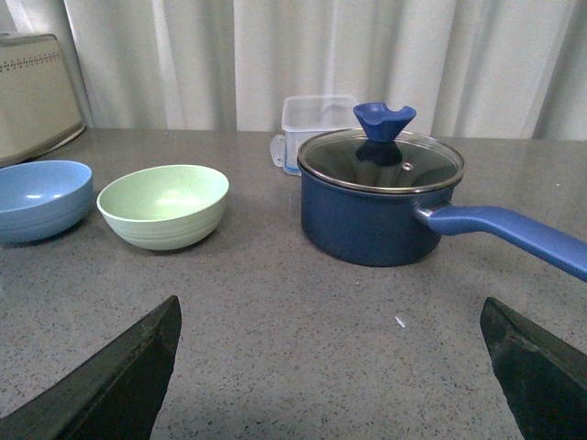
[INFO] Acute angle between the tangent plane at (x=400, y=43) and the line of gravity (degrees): 1
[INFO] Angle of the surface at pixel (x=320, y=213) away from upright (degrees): 4
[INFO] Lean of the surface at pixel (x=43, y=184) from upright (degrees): 33
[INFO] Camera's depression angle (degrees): 30
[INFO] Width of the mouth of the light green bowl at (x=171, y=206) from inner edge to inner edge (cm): 13
